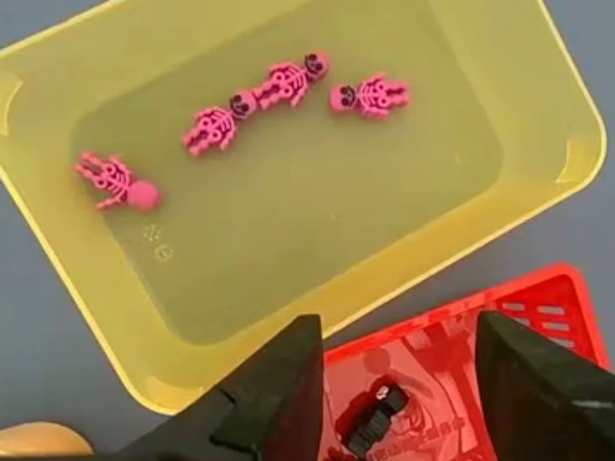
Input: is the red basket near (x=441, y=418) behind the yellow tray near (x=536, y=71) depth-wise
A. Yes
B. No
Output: A.
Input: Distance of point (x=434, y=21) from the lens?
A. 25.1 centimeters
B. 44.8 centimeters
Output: A.
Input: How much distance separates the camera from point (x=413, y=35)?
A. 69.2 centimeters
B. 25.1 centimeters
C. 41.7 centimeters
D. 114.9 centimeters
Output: B.
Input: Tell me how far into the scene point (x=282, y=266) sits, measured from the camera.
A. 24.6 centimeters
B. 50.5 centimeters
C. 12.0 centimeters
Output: A.
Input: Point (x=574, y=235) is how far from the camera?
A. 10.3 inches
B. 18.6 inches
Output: A.
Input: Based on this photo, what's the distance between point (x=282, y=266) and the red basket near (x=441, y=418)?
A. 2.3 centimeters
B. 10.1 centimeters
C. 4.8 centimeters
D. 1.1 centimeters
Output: B.
